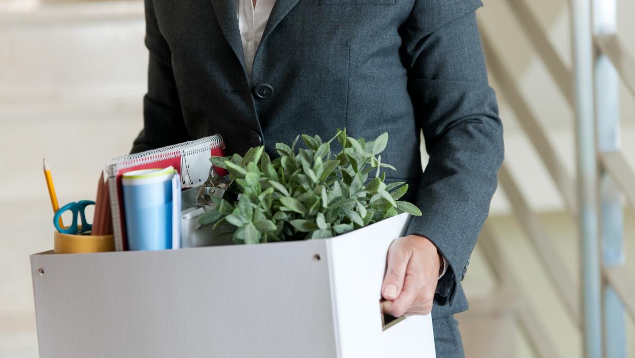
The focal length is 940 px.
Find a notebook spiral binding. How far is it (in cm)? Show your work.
Location: (148, 160)
Edge pixels: (111, 202), (218, 134)
Size in pixels = √((218 − 111)² + (202 − 134)²) = 127 px
True size ≈ 15.1 cm
Depth = focal length × true size ÷ size in pixels = 940 × 15.1 ÷ 127 = 111.8 cm
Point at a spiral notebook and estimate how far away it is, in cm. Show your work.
Location: (160, 158)
Edge pixels: (111, 204), (222, 137)
Size in pixels = √((222 − 111)² + (204 − 137)²) = 130 px
True size ≈ 16.2 cm
Depth = focal length × true size ÷ size in pixels = 940 × 16.2 ÷ 130 = 117.1 cm
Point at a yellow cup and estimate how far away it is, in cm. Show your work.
Location: (83, 244)
Edge pixels: (54, 244), (114, 244)
Size in pixels = 114 − 54 = 60 px
True size ≈ 6.9 cm
Depth = focal length × true size ÷ size in pixels = 940 × 6.9 ÷ 60 = 108.1 cm
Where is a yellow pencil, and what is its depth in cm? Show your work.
Location: (51, 190)
Edge pixels: (43, 159), (61, 227)
Size in pixels = √((61 − 43)² + (227 − 159)²) = 70 px
True size ≈ 8.4 cm
Depth = focal length × true size ÷ size in pixels = 940 × 8.4 ÷ 70 = 112.8 cm
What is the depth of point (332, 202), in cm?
108.5
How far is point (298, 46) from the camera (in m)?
1.314
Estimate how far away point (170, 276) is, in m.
1.043
